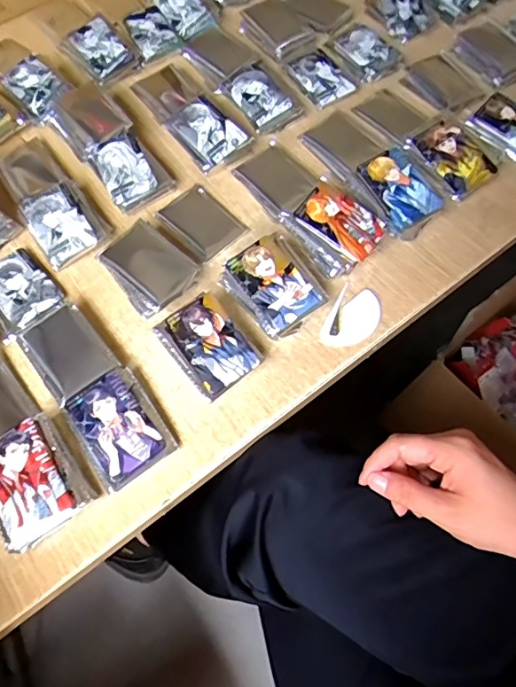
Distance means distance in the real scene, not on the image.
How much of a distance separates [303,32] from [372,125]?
0.617 ft

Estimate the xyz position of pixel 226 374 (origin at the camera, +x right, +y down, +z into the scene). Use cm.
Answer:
(-2.8, 2.7, 43.7)

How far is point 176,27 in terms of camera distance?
2.175ft

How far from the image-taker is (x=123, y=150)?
1.798ft

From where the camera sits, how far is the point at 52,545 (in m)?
0.40

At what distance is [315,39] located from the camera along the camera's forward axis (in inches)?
26.08

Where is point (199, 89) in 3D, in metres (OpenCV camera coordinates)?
(-0.074, -0.325, 0.624)

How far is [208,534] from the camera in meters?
0.50

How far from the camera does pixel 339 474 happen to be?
424mm

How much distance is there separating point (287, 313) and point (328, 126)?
28.4 centimetres

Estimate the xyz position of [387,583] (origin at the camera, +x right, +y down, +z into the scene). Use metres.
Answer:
(0.105, 0.194, 0.408)

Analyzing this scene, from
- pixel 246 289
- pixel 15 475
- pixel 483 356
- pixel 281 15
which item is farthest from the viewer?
pixel 483 356

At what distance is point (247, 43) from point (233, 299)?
1.321 feet

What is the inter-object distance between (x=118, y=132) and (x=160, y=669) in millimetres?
956

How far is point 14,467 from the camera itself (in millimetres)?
398

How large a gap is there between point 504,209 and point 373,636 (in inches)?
18.58

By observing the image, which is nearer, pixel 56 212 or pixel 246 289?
pixel 246 289

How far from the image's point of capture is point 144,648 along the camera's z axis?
97.0cm

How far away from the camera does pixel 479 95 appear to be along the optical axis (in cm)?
68.7

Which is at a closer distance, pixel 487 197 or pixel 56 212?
pixel 56 212

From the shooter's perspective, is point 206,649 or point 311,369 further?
point 206,649

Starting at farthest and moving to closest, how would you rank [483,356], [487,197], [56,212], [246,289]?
[483,356]
[487,197]
[56,212]
[246,289]

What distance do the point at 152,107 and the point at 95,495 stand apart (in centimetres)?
46.5
